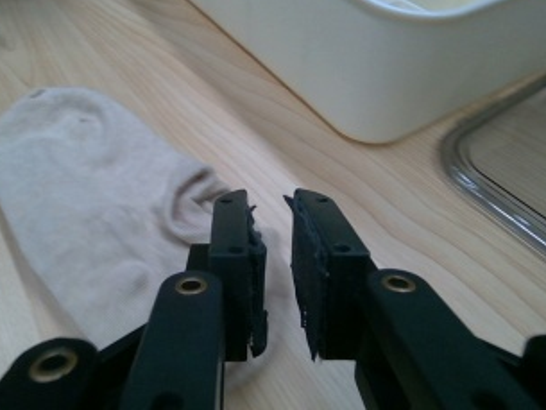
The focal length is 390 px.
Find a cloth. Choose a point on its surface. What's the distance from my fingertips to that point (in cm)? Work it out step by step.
Where the fingertips would meet: pixel (268, 217), depth ≈ 11.2 cm
Cloth: pixel (104, 197), depth ≈ 18.8 cm
Forward = object depth − fingertip depth = 18.8 − 11.2 = 7.6 cm
Right of the fingertips ≈ -7.3 cm
Down from the fingertips ≈ -0.5 cm
Straight-line distance = √(forward² + right² + down²) = √(7.6² + (-7.3)² + (-0.5)²) = 10.5 cm
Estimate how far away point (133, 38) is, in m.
0.281
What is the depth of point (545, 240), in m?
0.174
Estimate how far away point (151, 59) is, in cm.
26.3
